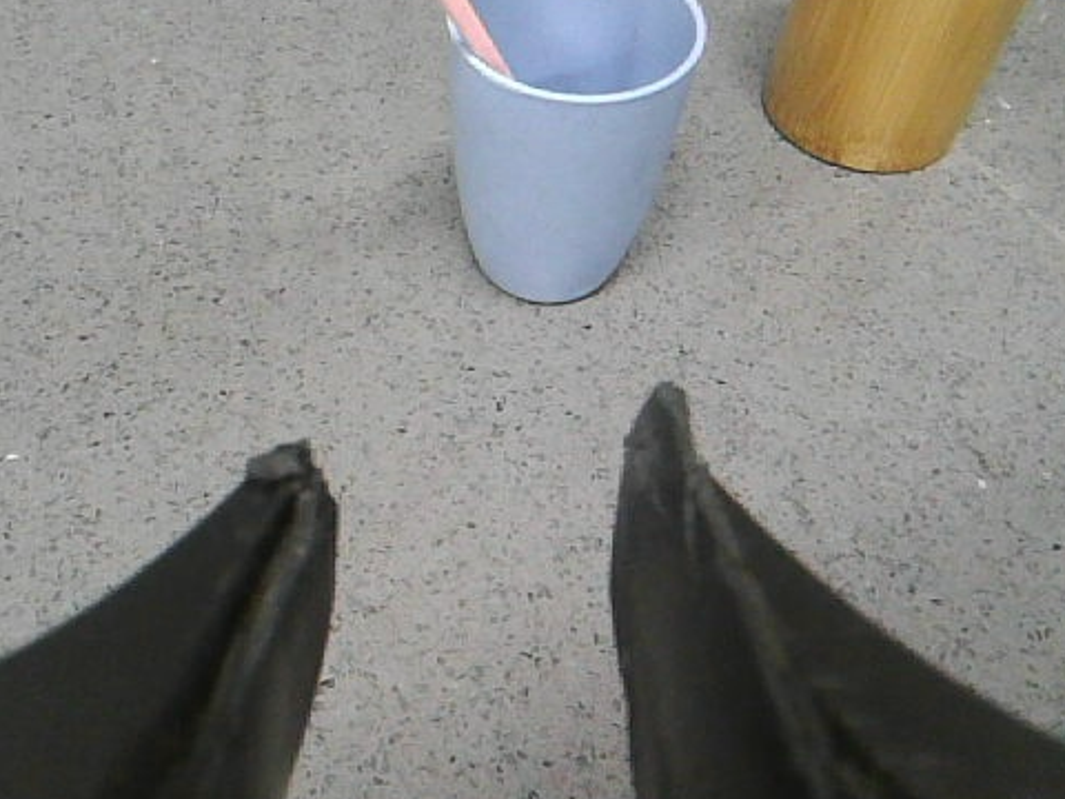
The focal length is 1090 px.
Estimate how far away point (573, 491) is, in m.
0.34
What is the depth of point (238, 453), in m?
0.34
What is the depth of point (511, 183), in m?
0.34
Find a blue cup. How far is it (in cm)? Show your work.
Position in the image: (564, 147)
Endpoints: (454, 96), (671, 151)
Apparent size = sqrt((671 - 454)**2 + (151 - 96)**2) = 224 px
True size ~ 7.0 cm
Distance = focal length * true size / apparent size = 1090 * 7.0 / 224 = 34.1 cm
